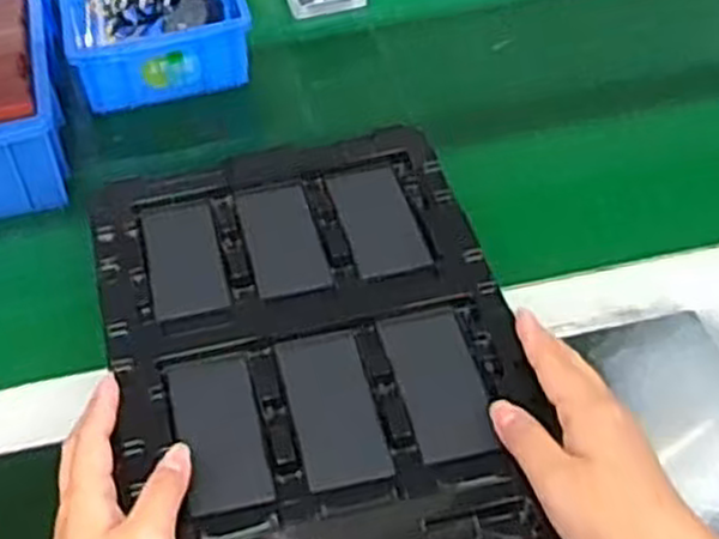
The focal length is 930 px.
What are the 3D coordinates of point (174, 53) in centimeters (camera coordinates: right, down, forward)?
(-13.4, -15.6, 66.0)

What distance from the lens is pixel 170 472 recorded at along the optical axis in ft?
1.42

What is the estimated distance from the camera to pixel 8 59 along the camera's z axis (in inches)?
23.96

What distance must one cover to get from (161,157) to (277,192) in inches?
3.93

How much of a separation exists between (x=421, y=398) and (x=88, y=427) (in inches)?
6.66

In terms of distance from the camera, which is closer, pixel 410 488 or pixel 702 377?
pixel 410 488

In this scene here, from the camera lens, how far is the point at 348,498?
45.4 centimetres

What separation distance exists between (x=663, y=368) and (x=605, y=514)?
14.7 cm

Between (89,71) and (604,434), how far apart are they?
0.43 metres

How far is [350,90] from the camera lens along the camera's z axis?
706 millimetres

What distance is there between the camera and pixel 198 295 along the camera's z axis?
0.53m

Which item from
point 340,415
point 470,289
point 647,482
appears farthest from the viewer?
point 470,289

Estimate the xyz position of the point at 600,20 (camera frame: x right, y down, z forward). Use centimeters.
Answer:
(17.5, -18.3, 70.5)

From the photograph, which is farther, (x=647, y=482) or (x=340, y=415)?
(x=340, y=415)

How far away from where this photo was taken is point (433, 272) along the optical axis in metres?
0.54

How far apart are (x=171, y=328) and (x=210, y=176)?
0.395ft

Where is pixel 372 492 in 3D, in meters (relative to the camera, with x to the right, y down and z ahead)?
(0.005, 0.108, 0.457)

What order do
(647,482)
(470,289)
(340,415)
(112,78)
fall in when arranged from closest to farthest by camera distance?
(647,482) → (340,415) → (470,289) → (112,78)

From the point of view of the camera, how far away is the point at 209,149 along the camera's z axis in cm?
64.6

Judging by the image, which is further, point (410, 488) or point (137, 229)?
point (137, 229)

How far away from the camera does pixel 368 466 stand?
1.524 feet

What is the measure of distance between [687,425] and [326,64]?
0.37 meters

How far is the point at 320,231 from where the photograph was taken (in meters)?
0.56
